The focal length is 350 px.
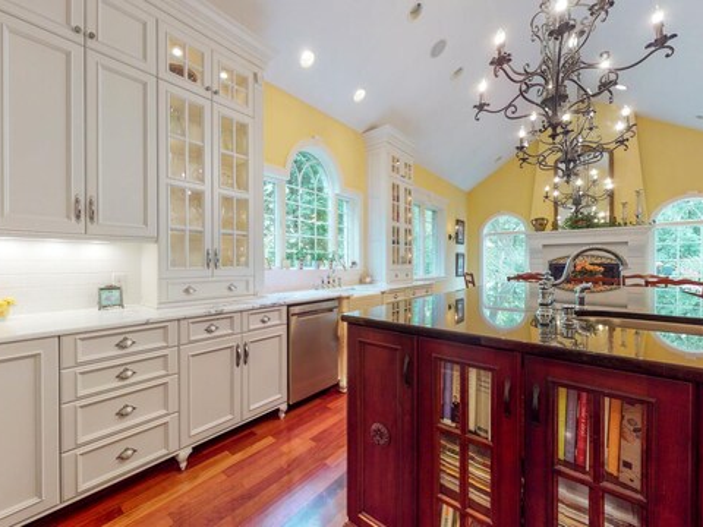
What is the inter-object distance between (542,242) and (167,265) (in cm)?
732

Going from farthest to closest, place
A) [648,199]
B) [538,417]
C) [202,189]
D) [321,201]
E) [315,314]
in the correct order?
[648,199]
[321,201]
[315,314]
[202,189]
[538,417]

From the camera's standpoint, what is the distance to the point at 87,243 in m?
2.01

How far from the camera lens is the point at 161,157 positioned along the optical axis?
2.05m

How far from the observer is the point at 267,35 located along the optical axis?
2810 millimetres

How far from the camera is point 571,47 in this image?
2823 mm

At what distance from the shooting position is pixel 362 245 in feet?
15.3

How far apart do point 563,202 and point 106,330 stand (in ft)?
22.1

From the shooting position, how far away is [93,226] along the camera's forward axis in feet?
5.70

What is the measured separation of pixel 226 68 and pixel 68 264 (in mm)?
1751

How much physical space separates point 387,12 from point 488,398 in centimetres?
345

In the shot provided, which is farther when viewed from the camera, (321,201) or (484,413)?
(321,201)

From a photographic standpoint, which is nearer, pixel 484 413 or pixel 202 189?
pixel 484 413

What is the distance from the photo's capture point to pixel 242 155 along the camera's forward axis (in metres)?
2.61

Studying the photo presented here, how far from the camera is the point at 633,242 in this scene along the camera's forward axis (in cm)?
685

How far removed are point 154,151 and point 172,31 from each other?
0.81 metres

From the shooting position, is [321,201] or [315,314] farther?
[321,201]

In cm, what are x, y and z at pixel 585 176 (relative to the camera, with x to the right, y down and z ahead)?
(438, -167, 733)

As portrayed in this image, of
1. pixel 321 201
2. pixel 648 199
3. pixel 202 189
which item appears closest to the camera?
pixel 202 189

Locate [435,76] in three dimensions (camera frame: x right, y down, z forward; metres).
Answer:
(1.00, -2.33, 4.53)

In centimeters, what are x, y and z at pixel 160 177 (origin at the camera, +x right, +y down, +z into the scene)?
(-121, -54, 205)

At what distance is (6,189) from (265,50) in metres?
2.09

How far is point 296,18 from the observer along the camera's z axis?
2.79m
